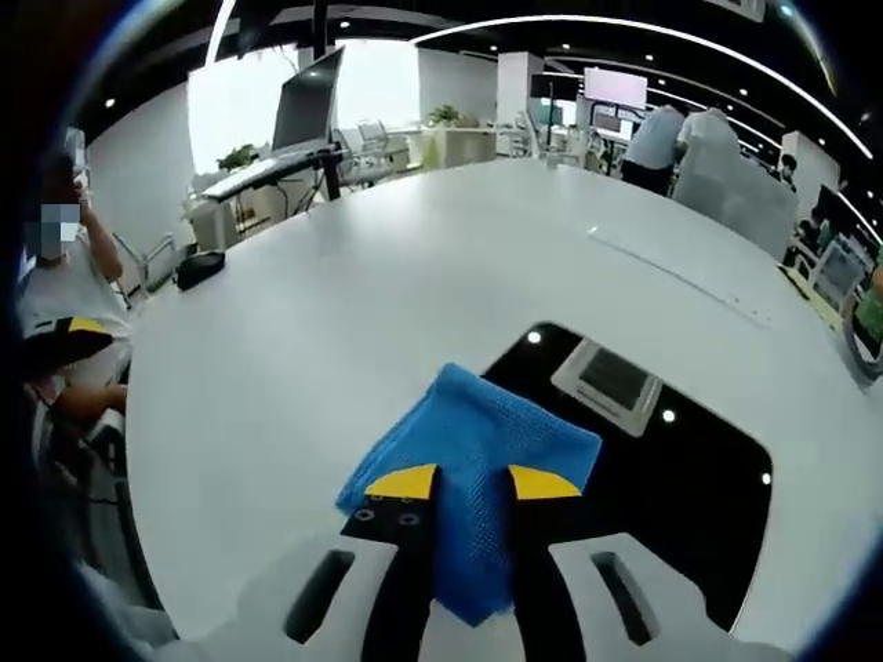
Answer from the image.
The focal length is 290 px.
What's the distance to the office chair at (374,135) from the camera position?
About 3063 millimeters.

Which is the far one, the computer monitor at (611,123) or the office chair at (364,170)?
The office chair.

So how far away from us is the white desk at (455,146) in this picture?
About 3244 millimeters.

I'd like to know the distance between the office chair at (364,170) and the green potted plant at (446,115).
About 1542 millimeters.

